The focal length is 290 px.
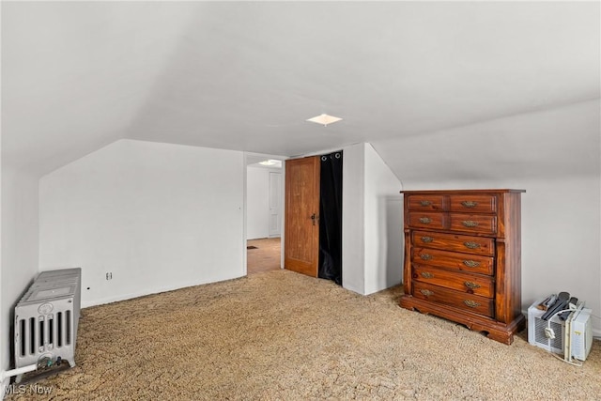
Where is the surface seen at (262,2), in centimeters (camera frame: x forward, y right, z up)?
(110, -14, 75)

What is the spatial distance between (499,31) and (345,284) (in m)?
3.47

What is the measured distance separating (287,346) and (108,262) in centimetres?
252

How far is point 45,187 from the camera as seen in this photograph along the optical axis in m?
3.20

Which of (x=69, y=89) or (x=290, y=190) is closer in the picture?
(x=69, y=89)

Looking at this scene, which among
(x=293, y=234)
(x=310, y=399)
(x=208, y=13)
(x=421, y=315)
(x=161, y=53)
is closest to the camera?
(x=208, y=13)

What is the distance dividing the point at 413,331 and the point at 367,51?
2.52 metres

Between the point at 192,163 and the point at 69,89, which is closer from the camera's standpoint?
the point at 69,89

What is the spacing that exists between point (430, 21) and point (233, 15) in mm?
826

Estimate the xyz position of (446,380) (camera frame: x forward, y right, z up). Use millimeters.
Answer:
(2043, 1027, -1268)

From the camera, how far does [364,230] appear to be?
3869 mm

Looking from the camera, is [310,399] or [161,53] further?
[310,399]

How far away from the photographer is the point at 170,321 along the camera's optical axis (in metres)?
3.00

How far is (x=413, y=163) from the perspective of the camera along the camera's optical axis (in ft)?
12.4

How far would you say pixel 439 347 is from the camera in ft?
8.14

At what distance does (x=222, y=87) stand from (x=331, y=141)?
203cm

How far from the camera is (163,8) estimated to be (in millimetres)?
1030

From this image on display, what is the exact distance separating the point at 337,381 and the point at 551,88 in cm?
247

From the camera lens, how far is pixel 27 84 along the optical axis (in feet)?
3.45

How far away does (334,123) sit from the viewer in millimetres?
2908

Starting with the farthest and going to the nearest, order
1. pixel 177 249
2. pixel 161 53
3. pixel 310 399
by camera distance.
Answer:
pixel 177 249, pixel 310 399, pixel 161 53

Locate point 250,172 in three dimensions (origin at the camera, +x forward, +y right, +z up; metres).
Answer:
(8.54, -1.48, 0.83)

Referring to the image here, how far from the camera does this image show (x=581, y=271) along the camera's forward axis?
278cm
